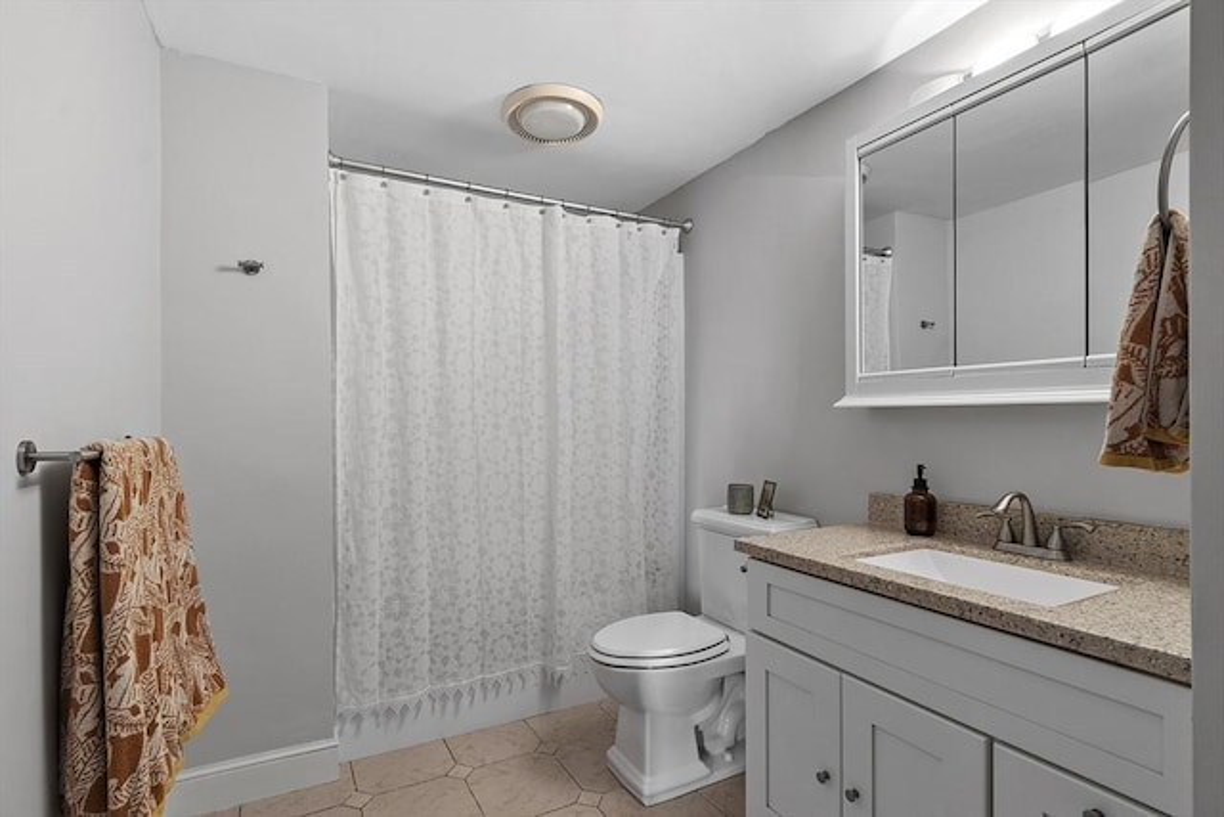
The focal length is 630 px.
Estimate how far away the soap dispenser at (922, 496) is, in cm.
180.0
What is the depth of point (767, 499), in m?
2.344
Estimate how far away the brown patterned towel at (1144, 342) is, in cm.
88.6
